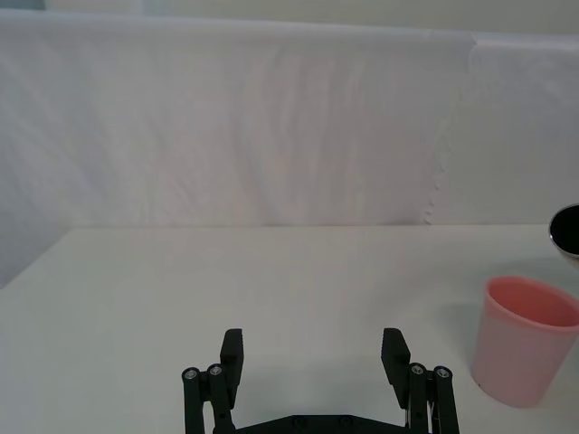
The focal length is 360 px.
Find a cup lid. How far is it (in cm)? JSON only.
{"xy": [526, 339], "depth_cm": 27.0}
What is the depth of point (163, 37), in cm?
46.7
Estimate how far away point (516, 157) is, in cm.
59.4
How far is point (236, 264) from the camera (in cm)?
49.7
